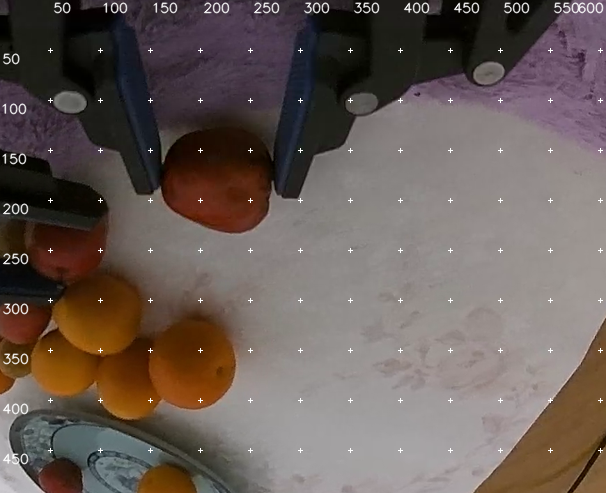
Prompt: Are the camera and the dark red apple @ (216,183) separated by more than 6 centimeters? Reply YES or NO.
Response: YES

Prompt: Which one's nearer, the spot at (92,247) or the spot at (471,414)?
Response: the spot at (92,247)

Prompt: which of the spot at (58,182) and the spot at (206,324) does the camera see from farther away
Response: the spot at (206,324)

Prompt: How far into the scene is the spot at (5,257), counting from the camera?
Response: 13.9 centimeters

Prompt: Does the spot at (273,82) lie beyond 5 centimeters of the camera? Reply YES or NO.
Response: YES

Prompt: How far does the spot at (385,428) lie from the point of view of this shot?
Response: 19.2 centimeters

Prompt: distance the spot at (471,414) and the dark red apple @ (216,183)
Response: 15.9 centimeters

